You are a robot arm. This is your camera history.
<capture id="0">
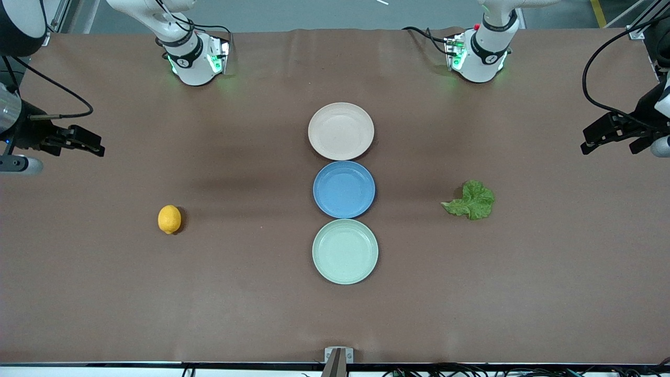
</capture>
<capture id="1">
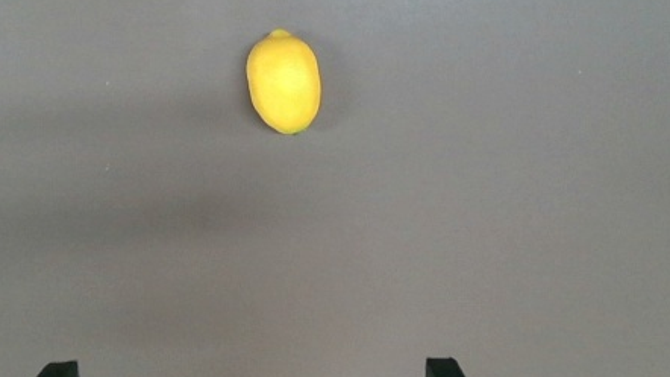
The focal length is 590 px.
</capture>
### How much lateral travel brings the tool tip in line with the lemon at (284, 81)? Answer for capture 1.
Estimate: 0.3 in right.

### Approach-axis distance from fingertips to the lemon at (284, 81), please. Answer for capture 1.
Roughly 13.4 in.

